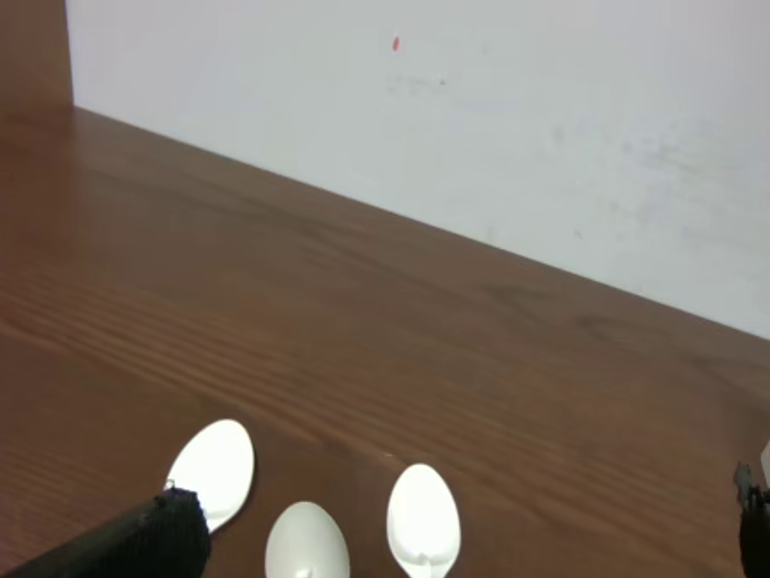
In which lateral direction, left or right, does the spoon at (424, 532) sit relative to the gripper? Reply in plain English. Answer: It's left for the spoon at (424, 532).
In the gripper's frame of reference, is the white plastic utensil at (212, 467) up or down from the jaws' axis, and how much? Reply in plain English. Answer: It's 11.5 centimeters down in the gripper's frame.
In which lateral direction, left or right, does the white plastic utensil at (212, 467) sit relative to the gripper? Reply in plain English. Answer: It's left for the white plastic utensil at (212, 467).
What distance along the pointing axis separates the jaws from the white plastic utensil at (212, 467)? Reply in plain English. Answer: Around 14.6 centimeters forward.
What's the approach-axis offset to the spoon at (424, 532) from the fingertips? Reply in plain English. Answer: Looks like 13.6 centimeters.
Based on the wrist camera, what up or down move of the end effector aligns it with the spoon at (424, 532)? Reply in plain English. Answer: A correction of 14.6 centimeters down.
